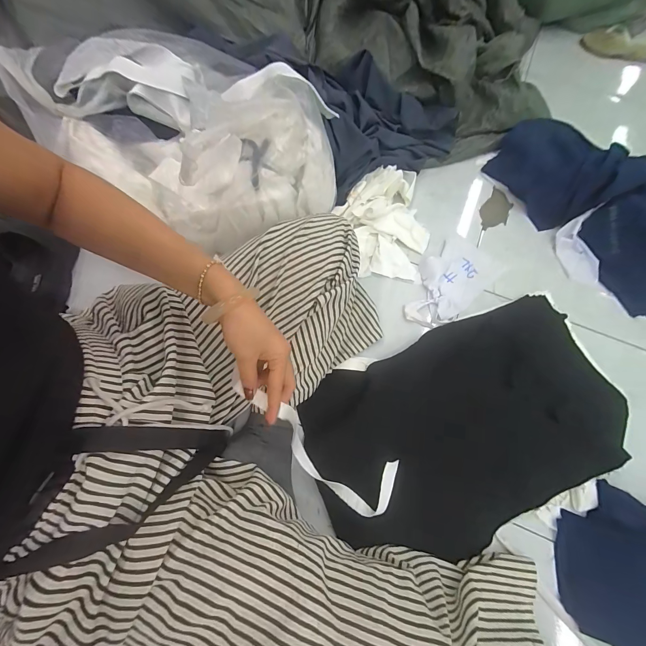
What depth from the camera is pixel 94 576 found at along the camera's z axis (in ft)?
0.95

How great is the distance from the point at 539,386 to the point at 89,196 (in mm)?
689

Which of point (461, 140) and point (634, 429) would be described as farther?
point (461, 140)

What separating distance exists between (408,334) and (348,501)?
30.5 centimetres

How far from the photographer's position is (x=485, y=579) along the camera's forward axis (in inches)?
16.19

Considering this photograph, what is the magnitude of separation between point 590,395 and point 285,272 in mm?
560

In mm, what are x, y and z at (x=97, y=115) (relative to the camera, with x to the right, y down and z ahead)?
(-345, -317, 467)

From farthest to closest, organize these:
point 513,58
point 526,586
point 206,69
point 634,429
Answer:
point 513,58 > point 206,69 > point 634,429 > point 526,586

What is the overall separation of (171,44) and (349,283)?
1.827 feet

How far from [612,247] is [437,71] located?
1.788 feet

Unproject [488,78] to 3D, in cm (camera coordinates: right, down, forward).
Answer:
(41.5, -61.4, 76.3)

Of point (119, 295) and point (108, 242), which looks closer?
point (108, 242)

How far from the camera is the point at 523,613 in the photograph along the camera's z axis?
15.97 inches

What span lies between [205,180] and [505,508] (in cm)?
70.8

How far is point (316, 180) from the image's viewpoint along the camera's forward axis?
1.855 ft

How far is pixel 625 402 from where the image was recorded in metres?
0.52

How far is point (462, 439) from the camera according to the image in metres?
0.48

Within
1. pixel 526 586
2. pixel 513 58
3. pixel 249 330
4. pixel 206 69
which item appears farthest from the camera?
pixel 513 58

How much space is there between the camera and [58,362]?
0.29 metres

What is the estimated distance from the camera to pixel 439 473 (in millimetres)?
469

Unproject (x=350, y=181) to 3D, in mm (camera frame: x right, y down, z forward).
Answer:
(61, -313, 671)

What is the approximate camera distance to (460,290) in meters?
0.63

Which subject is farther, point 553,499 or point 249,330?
point 553,499
